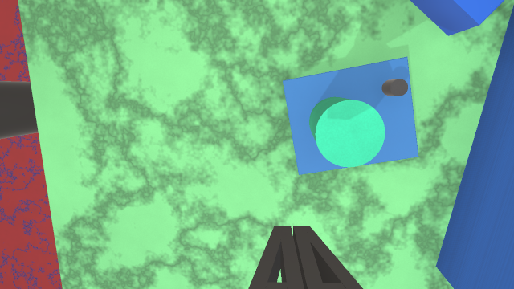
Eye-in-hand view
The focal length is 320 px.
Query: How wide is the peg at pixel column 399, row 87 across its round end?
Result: around 0.010 m
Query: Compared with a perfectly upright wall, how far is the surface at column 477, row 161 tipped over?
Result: around 0 degrees
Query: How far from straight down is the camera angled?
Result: around 12 degrees
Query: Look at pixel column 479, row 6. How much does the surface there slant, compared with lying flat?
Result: around 0 degrees
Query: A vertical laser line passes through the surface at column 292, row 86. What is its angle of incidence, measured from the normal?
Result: around 0 degrees
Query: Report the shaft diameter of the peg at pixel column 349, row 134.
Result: around 0.032 m
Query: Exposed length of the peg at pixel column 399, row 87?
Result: around 0.018 m
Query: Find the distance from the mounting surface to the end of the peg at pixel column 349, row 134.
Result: around 0.060 m
